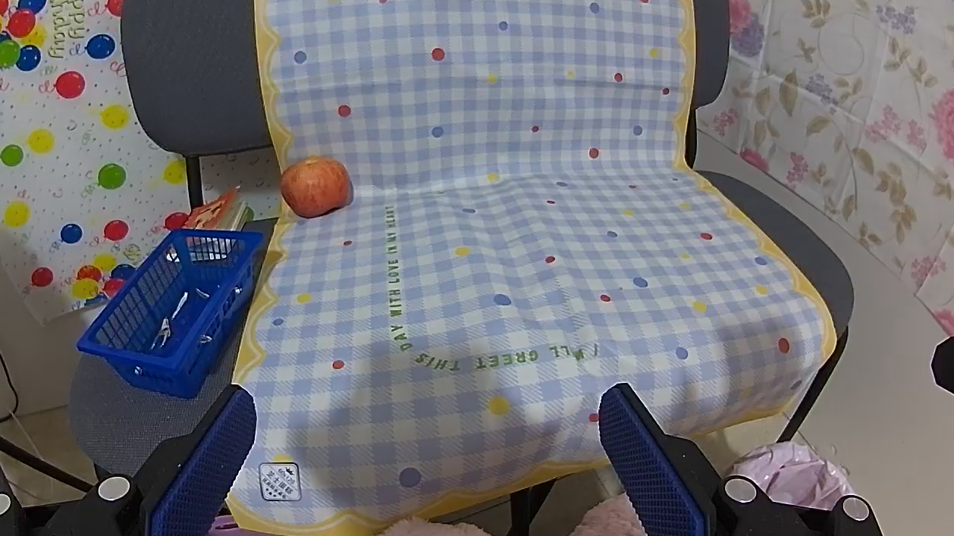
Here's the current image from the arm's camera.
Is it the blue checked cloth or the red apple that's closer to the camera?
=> blue checked cloth
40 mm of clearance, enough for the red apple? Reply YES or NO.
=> NO
